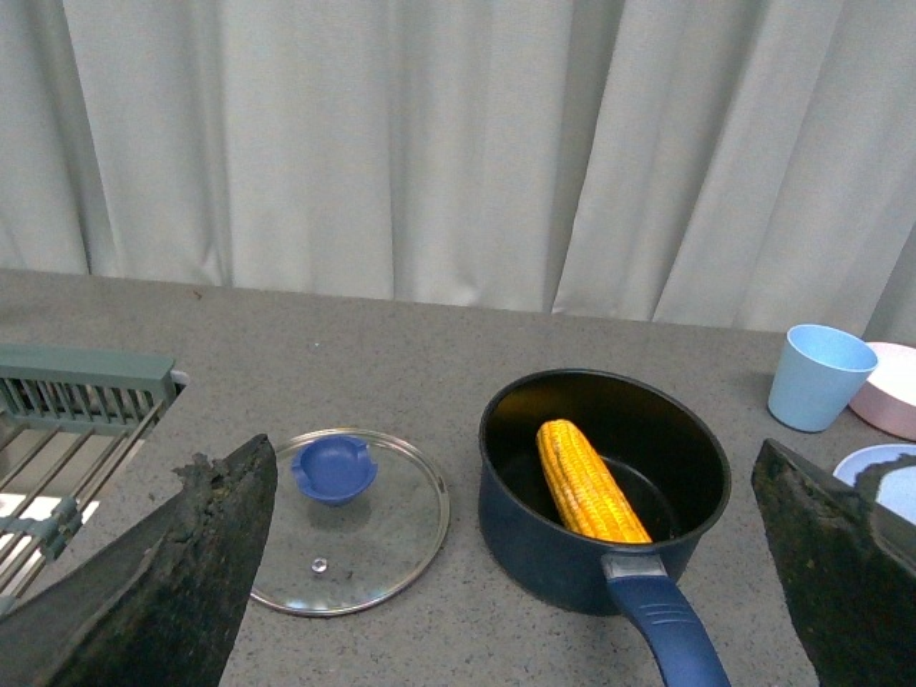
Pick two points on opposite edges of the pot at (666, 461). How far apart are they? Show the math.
Physical span: about 15.1 cm
Opposite edges: (481, 528), (709, 528)
Span in the image = 709 - 481 = 228 px
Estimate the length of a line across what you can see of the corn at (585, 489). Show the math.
Physical span: about 4.5 cm
Opposite edges: (557, 506), (610, 475)
Span in the image = sqrt((610 - 557)^2 + (506 - 475)^2) = 61 px
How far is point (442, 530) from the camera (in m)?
0.421
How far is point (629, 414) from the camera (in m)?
0.465
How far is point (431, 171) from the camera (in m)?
0.631
